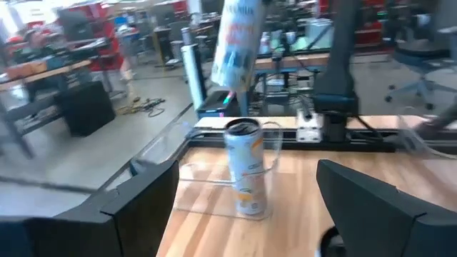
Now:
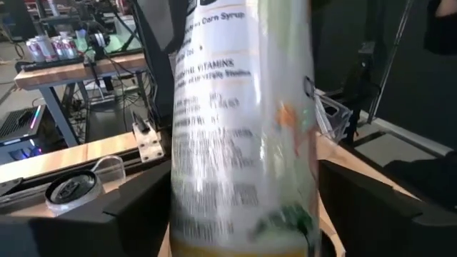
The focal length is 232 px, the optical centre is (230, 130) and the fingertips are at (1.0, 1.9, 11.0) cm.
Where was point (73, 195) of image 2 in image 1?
[241, 132]
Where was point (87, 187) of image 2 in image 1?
[251, 130]
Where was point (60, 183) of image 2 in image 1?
[235, 124]
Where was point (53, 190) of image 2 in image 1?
[230, 126]
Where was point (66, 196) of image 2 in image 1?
[237, 131]
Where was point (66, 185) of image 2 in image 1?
[238, 125]
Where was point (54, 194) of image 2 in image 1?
[230, 128]
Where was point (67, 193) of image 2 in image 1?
[238, 129]
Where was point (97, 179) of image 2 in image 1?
[260, 128]
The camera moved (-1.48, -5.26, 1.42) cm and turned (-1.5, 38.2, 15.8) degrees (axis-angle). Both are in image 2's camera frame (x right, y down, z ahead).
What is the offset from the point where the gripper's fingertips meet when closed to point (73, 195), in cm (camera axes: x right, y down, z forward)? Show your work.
Match in image 1: (241, 132)
Lens distortion: small
Corrected for the turn = (241, 132) rotated by (1.5, -38.2, -15.8) degrees = (66, 147)
Shift in y = 147 - 195 = -48 px
Pixels from centre = 147 - 130 = 17 px
Depth = (focal length * move down - pixels from centre * move ahead) / shift = (232 * (-5.26) - 17 * 1.42) / (-48) = (-1220.32 - 24.14) / (-48) = -1244.46 / (-48) = 25.9 cm
Right of the camera ≈ -17.8 cm
Down from the camera ≈ 7.3 cm
From the fingertips = (right, down, depth) - fingertips = (-17.8, 7.3, 25.9) - (1.0, 1.9, 11.0) = (-18.8, 5.4, 14.9) cm
Between the fingers? no
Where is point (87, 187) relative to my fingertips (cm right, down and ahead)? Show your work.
Match in image 1: (251, 130)
Lens distortion: small
Corrected for the turn = (251, 130) rotated by (1.5, -38.2, -15.8) degrees = (80, 141)
Shift in y = 141 - 187 = -46 px
Pixels from centre = 141 - 130 = 11 px
Depth = (focal length * move down - pixels from centre * move ahead) / shift = (232 * (-5.26) - 11 * 1.42) / (-46) = (-1220.32 - 15.62) / (-46) = -1235.94 / (-46) = 26.9 cm
Right of the camera ≈ -16.7 cm
Down from the camera ≈ 6.7 cm
From the fingertips = (right, down, depth) - fingertips = (-16.7, 6.7, 26.9) - (1.0, 1.9, 11.0) = (-17.7, 4.8, 15.9) cm
Between the fingers? no
